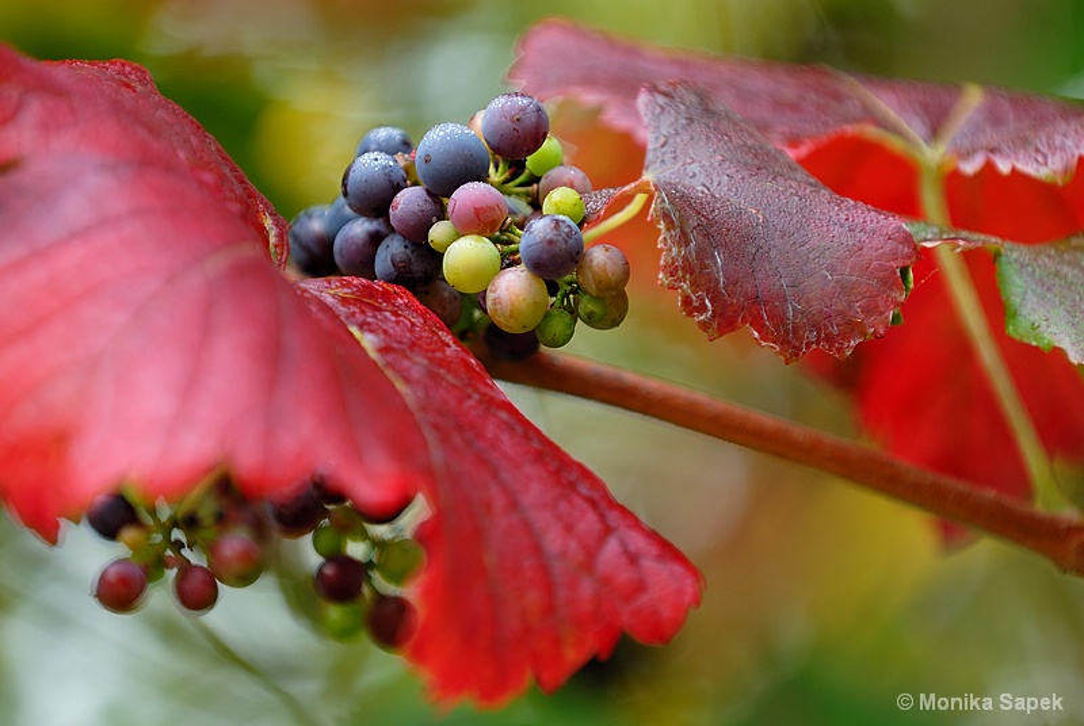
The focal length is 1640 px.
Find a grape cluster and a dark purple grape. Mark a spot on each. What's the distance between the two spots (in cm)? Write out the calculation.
Grape cluster: pixel (472, 228), depth ≈ 25.1 cm
Dark purple grape: pixel (450, 157), depth ≈ 25.5 cm
Difference across the image ≈ 1.2 cm
Depth difference = 25.5 - 25.1 = 0.4 cm
Straight-line distance = sqrt(difference across the image^2 + depth difference^2) = sqrt(1.2^2 + 0.4^2) = 1.3 cm
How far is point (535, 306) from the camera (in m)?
0.248
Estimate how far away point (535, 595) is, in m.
0.221
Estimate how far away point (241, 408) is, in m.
0.207
